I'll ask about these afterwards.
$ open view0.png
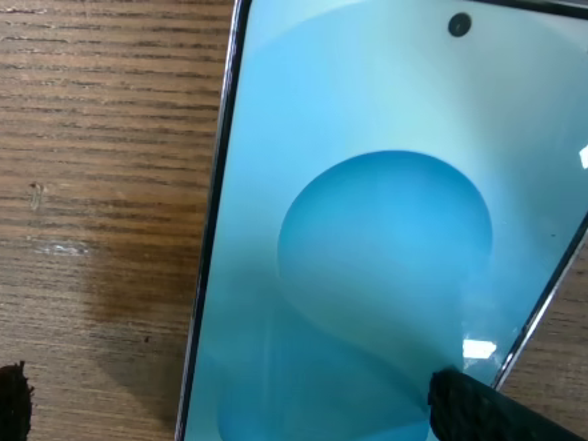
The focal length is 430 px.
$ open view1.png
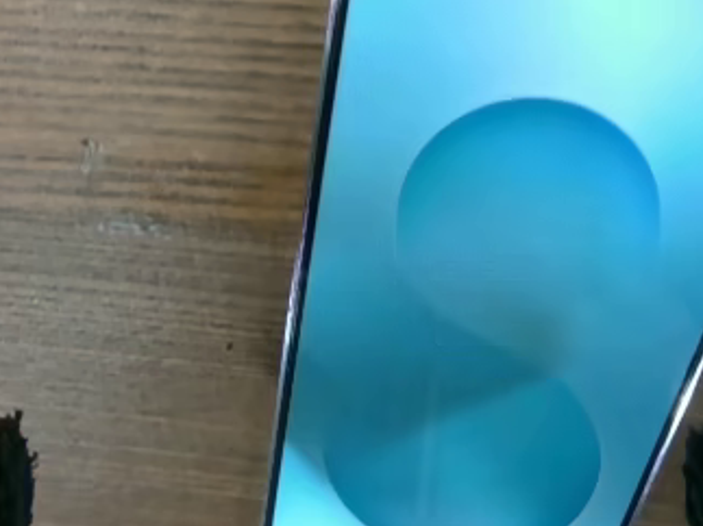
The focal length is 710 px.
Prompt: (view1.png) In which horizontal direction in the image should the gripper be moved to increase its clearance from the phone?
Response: Left.

